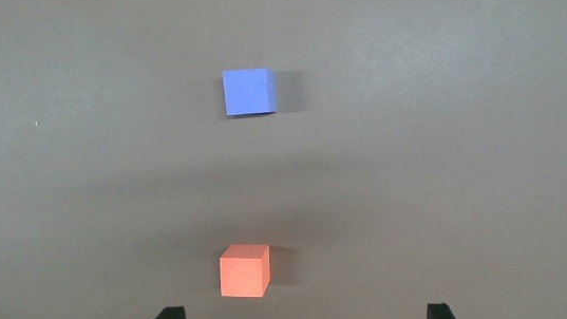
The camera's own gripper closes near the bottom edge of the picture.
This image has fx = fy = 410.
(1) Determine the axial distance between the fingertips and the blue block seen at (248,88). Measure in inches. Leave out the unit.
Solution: 15.9
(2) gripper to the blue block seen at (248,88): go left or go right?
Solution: left
